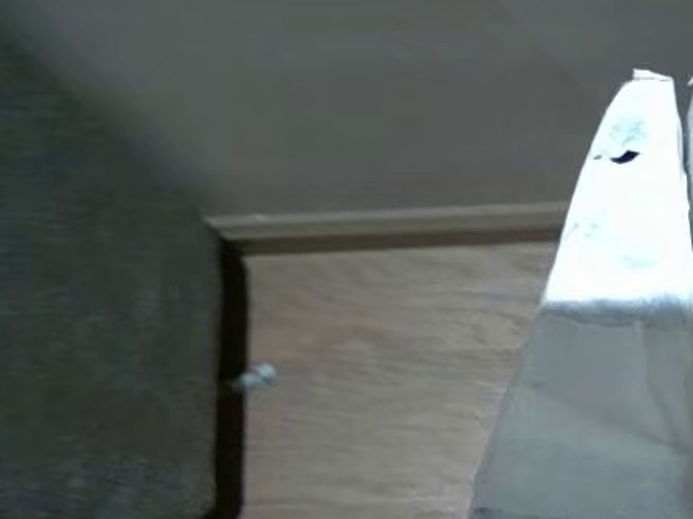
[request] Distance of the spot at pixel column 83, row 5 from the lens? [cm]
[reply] 59.0
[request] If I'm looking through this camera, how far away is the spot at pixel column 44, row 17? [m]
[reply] 0.604
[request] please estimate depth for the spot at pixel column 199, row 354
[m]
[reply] 0.849
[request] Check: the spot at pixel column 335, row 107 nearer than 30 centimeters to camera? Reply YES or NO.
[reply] NO
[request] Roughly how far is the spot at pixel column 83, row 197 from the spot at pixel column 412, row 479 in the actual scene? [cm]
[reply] 44.5
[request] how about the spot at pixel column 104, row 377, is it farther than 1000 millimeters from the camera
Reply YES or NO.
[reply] NO
